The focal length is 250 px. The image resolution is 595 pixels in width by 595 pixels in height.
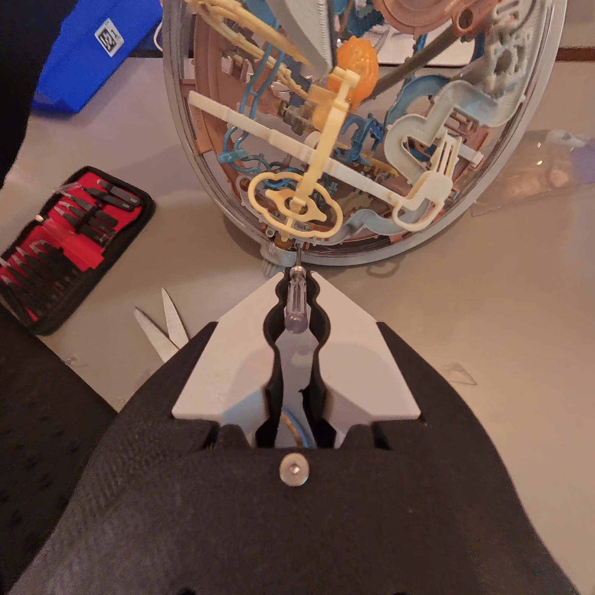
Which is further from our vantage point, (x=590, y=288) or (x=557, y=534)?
(x=590, y=288)

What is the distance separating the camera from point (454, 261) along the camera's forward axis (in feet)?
0.599

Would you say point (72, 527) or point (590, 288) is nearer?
point (72, 527)

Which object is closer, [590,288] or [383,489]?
[383,489]

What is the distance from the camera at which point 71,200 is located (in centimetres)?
31.9

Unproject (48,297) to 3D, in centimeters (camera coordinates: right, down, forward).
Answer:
(-26.3, 0.0, 26.4)

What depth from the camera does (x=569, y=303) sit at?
0.512ft

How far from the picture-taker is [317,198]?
154 millimetres

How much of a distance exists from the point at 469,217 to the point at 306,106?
14.3cm

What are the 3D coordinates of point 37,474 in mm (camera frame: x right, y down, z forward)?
(-186, 126, 178)

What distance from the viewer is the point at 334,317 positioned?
0.318 ft

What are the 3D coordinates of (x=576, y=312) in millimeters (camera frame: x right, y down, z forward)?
(172, 9, 154)

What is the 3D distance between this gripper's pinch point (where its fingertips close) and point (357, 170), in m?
0.095

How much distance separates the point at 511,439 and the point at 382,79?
0.230 m

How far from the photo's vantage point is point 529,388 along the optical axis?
146 millimetres

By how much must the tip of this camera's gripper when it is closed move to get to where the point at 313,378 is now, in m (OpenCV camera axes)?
(0.004, 0.040, -0.076)

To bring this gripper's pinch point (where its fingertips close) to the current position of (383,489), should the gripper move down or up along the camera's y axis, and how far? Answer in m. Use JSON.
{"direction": "down", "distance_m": 0.051}

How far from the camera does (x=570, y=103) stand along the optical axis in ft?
0.663

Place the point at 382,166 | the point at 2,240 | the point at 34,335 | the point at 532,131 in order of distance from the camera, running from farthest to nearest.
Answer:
1. the point at 2,240
2. the point at 34,335
3. the point at 532,131
4. the point at 382,166

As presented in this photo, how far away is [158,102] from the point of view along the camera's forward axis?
1.201 ft

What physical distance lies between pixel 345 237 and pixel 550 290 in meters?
0.136

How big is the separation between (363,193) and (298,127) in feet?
0.188

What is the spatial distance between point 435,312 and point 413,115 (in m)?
0.119

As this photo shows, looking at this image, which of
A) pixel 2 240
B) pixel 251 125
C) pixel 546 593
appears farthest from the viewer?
pixel 2 240

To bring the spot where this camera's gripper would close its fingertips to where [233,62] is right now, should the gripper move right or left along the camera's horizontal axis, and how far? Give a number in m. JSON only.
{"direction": "left", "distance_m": 0.037}

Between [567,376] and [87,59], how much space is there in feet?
2.302

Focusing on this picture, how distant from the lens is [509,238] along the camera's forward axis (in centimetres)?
17.8
